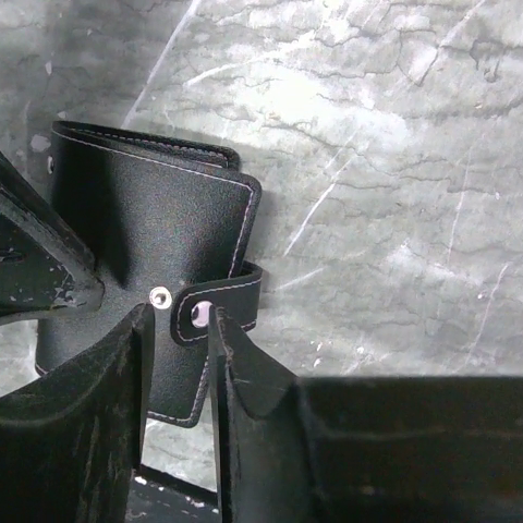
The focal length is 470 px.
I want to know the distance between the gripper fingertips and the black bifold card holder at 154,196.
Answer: 0.04 meters.
